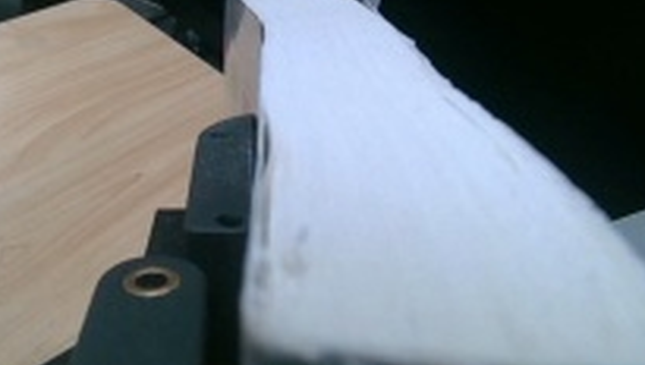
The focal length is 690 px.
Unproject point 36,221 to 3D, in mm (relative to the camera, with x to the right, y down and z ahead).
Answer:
(-165, 23, 379)

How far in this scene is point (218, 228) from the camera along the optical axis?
0.291ft

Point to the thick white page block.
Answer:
[429,231]

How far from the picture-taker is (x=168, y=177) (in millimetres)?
442

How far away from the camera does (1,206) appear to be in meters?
0.378

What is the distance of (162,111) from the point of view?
0.485 m

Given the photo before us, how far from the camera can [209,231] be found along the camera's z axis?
87mm

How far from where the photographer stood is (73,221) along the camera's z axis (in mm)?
388

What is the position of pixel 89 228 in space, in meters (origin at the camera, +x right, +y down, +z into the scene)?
(-0.137, 0.027, 0.390)

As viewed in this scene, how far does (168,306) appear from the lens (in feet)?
0.245

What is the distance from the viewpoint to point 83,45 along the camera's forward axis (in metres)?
0.508

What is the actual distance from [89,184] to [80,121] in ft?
0.193
